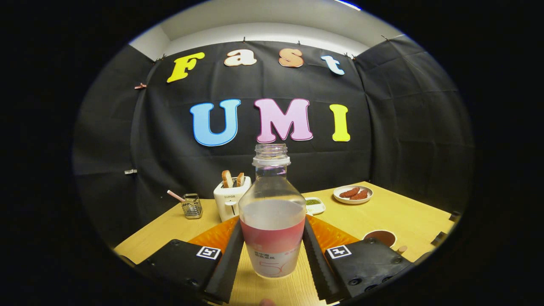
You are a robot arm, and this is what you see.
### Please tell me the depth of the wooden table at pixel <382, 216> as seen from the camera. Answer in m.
0.349 meters.

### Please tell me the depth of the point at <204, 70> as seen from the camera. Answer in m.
0.627 meters.

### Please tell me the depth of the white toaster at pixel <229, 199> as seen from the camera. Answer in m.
0.381 meters.

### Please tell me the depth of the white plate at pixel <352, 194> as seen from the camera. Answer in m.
0.561 meters.

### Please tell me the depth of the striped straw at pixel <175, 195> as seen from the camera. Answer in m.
0.387 meters.

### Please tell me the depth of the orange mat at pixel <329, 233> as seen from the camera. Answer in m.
0.095 meters.

